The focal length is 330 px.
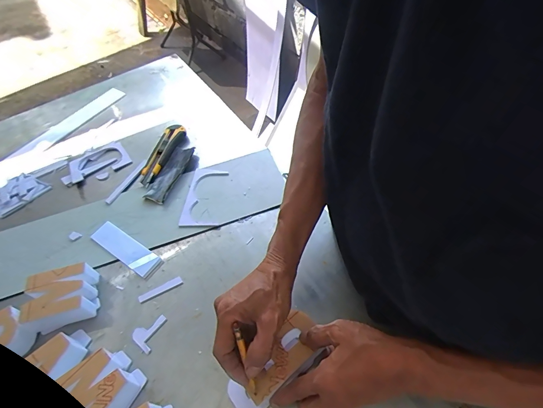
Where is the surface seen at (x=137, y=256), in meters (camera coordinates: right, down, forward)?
(-0.215, 0.085, 0.531)

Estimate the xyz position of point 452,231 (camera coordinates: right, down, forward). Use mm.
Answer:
(139, 21, 253)

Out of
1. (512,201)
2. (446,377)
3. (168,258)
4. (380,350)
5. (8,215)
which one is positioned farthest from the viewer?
(8,215)

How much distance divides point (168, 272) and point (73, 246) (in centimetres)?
18.3

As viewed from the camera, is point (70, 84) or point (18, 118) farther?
point (70, 84)

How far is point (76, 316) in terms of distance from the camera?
0.469 metres

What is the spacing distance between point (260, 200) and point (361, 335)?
11.94 inches

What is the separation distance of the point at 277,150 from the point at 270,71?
38.2 cm

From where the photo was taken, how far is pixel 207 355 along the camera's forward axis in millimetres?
440

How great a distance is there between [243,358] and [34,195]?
0.548 m

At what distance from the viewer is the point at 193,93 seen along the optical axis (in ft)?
3.415

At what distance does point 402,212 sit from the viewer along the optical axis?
26.3 cm

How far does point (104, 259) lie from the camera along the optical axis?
0.536 metres

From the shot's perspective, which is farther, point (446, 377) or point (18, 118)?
point (18, 118)

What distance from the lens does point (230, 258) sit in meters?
0.524

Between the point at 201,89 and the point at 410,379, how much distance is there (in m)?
0.995

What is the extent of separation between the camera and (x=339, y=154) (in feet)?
1.023

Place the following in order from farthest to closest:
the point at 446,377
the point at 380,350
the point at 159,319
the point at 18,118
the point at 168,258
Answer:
the point at 18,118
the point at 168,258
the point at 159,319
the point at 380,350
the point at 446,377

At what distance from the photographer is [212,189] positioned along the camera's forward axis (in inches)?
23.77

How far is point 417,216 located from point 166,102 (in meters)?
0.830

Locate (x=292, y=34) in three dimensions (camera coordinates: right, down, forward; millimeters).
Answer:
(96, -789, 1537)

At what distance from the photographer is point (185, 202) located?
588mm
